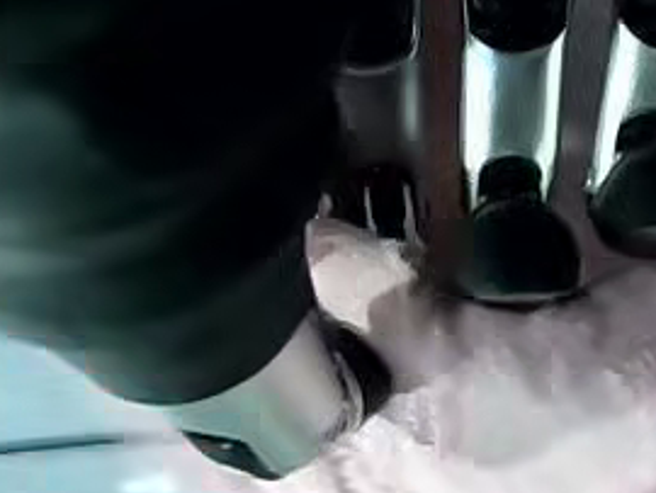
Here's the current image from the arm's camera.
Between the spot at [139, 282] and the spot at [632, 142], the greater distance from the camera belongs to the spot at [632, 142].
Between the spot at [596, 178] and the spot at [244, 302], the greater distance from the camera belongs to the spot at [596, 178].
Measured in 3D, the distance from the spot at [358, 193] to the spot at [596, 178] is 5 centimetres.
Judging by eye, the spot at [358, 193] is 15 centimetres from the camera.
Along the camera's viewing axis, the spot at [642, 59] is 14 centimetres out.
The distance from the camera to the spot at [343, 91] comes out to 14 centimetres.
